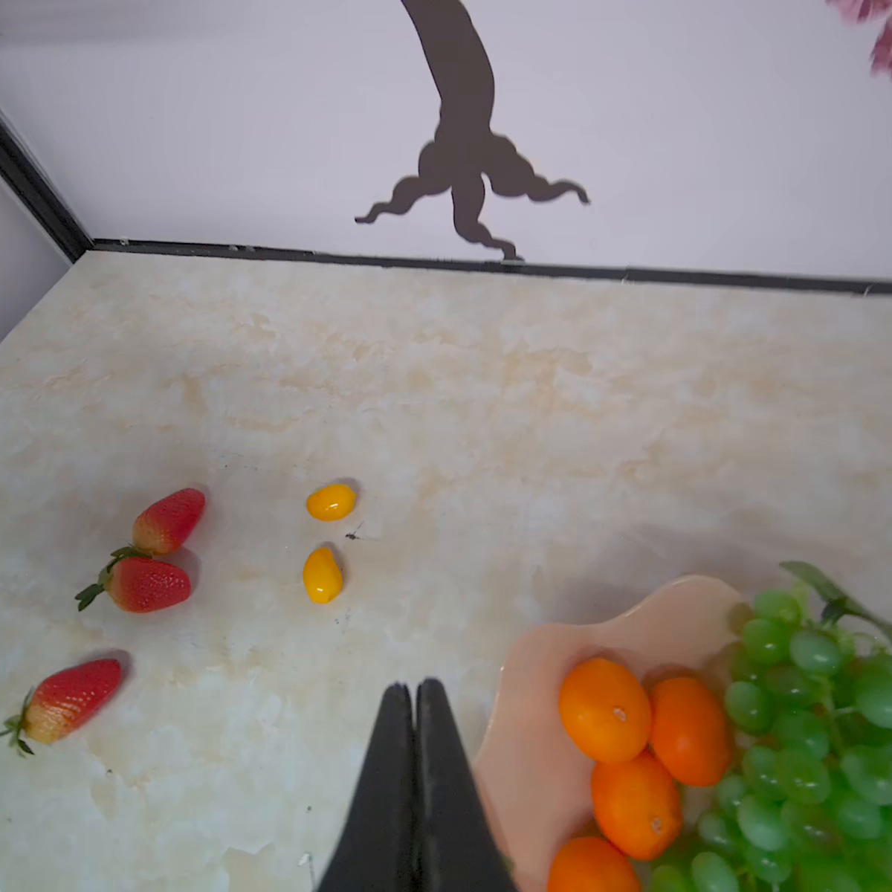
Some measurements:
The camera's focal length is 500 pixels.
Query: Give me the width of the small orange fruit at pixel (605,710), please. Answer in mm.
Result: 43 millimetres
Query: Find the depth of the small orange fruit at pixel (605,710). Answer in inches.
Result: 9.6 inches
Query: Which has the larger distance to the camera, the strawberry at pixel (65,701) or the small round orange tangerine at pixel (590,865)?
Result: the strawberry
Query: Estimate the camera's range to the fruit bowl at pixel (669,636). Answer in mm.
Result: 267 millimetres
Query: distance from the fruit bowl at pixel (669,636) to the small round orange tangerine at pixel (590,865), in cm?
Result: 10.8 centimetres
